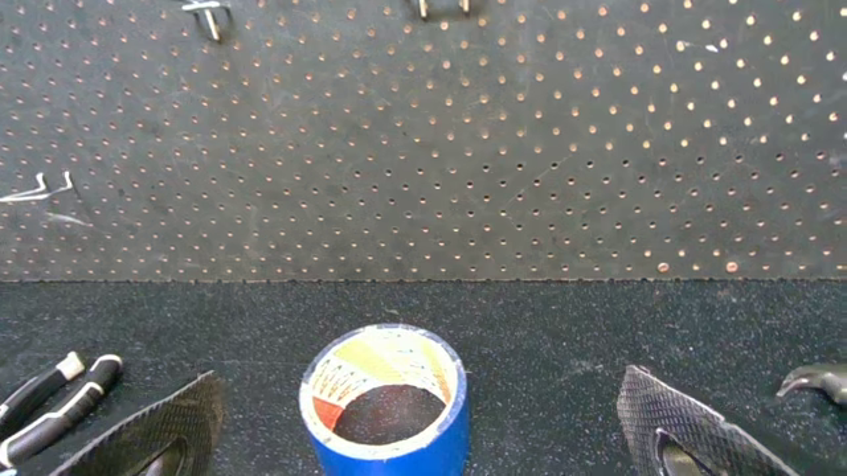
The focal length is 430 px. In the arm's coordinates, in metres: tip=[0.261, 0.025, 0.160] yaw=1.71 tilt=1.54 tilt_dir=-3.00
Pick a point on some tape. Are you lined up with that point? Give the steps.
Tape: pixel (384, 399)
Spot straight below the gripper: below the image
Offset right in the image ≈ -0.041 m
Offset up in the image ≈ 0.121 m
Image right, in the arm's axes = (cos(yaw), sin(yaw)) = (cos(1.71), sin(1.71)) = (-0.139, 0.990)
Image up, in the arm's axes = (-sin(yaw), cos(yaw)) = (-0.990, -0.139)
Move = offset right × image right + offset up × image up = -0.041 × (-0.139, 0.990) + 0.121 × (-0.990, -0.139) = (-0.114, -0.057) m
New position = tip + move = (0.261, 0.025) + (-0.114, -0.057) = (0.147, -0.032) m
Length of the move = √((-0.114)² + (-0.057)²) = 0.127 m
Lined up (within 0.02 m)? 0.127 ≥ 0.02, so no
